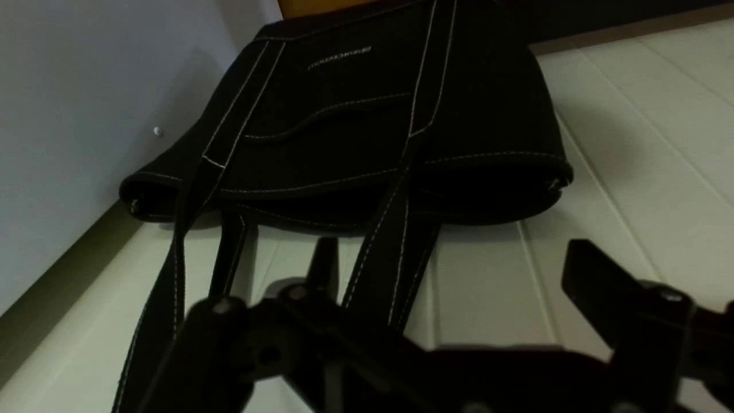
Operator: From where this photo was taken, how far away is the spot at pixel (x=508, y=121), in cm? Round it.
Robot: 35 cm
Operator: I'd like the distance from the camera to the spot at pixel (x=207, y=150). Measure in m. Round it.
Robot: 0.44 m
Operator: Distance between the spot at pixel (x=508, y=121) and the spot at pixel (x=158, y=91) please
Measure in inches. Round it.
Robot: 19 in
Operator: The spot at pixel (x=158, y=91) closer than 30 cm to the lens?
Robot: no
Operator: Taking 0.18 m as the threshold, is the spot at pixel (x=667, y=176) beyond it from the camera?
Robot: yes
